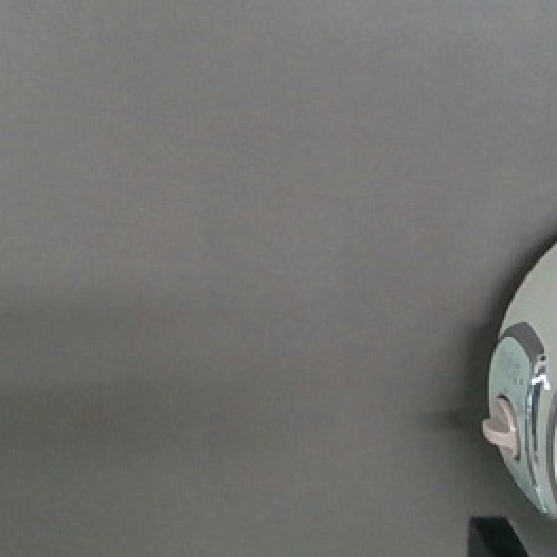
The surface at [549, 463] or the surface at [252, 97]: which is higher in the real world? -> the surface at [549, 463]
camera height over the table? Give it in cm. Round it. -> 57 centimeters
